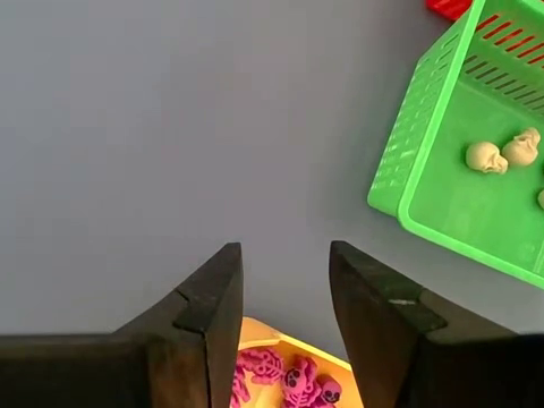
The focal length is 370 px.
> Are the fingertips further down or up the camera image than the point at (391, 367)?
Up.
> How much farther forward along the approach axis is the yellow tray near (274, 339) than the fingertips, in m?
0.026 meters.
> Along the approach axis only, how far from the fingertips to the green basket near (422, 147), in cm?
5.2 centimeters.
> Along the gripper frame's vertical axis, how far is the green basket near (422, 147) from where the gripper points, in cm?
2.5 centimeters up.
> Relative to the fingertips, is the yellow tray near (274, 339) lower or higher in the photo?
Lower.
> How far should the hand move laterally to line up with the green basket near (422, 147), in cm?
6.0 centimeters to the right.
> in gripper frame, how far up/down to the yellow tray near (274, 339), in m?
0.049 meters down.
